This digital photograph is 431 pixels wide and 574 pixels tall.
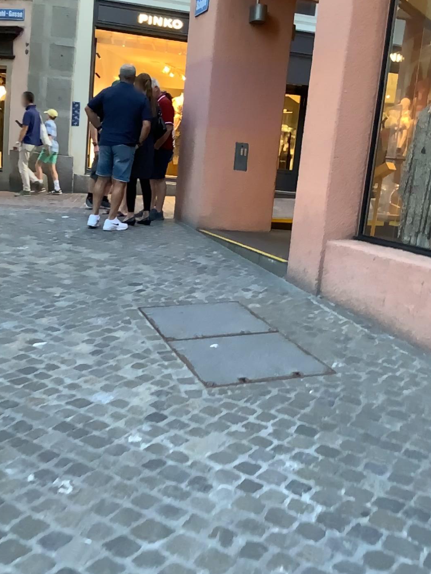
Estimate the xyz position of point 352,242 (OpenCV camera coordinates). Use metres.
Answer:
(0.95, -0.31, 4.49)

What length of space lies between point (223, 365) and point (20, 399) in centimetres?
102

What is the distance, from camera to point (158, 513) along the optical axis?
6.72ft

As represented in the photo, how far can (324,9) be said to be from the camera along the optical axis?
14.9 ft

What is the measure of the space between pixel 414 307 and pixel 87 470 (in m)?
2.27

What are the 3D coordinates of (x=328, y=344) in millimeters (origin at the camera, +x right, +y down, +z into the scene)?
(658, 336, 3785)

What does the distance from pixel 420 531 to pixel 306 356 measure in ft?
5.31

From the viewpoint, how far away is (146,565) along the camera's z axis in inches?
70.9

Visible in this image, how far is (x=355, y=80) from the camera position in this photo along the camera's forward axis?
4.60 metres

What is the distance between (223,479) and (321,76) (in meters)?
3.29

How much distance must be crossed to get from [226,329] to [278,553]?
7.04 ft

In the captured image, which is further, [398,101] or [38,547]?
[398,101]

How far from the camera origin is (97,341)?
3.66 meters

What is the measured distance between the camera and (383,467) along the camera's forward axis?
7.89 feet

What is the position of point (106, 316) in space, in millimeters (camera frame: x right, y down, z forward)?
(-683, 187, 4107)

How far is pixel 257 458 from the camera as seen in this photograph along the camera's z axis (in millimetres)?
2438

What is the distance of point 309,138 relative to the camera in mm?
4793

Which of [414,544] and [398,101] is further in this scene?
[398,101]

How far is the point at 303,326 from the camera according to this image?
13.4 ft

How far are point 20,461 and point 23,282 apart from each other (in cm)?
269
